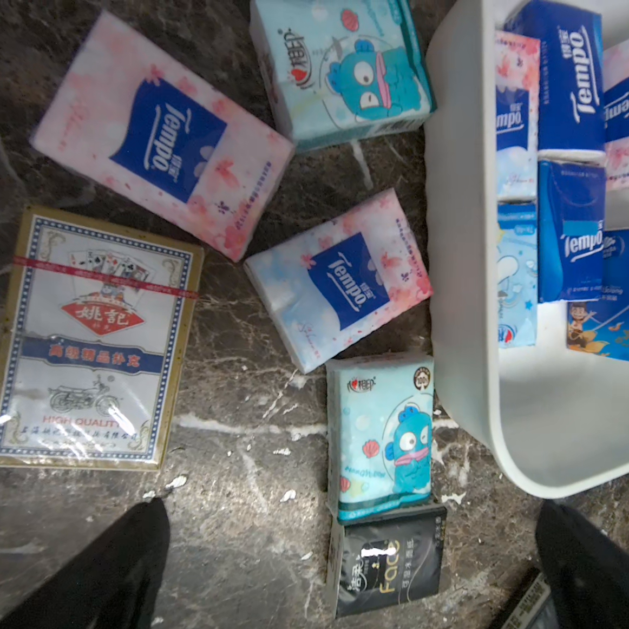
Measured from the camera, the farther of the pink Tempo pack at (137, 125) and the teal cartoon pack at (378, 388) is the teal cartoon pack.
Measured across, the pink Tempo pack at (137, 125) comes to 4.8 cm.
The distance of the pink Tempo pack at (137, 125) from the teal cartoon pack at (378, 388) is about 13.5 cm.
